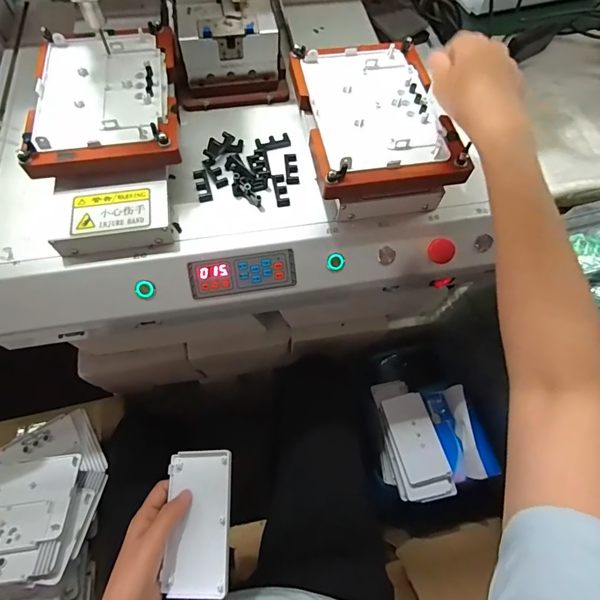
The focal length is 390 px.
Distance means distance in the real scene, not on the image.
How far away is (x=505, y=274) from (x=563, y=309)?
0.052 meters

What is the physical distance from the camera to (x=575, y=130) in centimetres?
72.3

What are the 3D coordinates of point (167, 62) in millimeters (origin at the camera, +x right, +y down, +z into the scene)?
(-161, -288, 453)

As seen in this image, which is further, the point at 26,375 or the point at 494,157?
the point at 26,375

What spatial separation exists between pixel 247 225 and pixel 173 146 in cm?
11.3

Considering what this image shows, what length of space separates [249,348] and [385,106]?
1.577 ft

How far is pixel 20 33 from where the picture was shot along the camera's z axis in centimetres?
56.3

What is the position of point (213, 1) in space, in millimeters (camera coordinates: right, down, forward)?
(-112, -384, 479)

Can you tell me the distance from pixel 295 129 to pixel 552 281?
346 millimetres

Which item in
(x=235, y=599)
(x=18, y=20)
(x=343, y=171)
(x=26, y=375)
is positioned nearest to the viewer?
(x=343, y=171)

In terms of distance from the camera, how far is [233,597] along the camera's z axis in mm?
489

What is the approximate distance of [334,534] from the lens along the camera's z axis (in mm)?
565

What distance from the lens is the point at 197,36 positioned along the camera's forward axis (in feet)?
1.470

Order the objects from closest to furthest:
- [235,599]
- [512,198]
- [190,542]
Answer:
[512,198] < [190,542] < [235,599]

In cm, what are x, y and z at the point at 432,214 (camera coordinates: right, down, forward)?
(15.3, -10.1, 45.4)

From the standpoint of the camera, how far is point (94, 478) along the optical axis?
0.669 meters

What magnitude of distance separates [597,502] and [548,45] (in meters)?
0.916

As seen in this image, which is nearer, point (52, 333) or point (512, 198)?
point (512, 198)

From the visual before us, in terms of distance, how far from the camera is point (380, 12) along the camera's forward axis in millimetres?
598

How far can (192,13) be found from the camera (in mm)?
468

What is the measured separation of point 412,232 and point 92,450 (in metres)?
0.674

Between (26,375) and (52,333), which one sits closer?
(52,333)

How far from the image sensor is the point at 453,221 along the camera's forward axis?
0.454m
